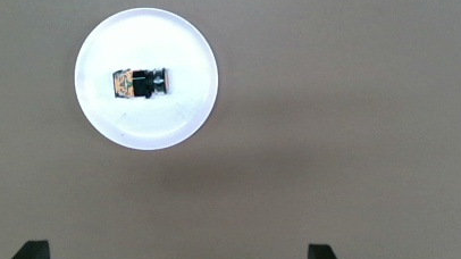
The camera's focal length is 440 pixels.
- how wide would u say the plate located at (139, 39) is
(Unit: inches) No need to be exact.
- 7 inches, roughly.
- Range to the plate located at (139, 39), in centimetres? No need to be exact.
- The camera is 58 centimetres from the plate located at (139, 39).
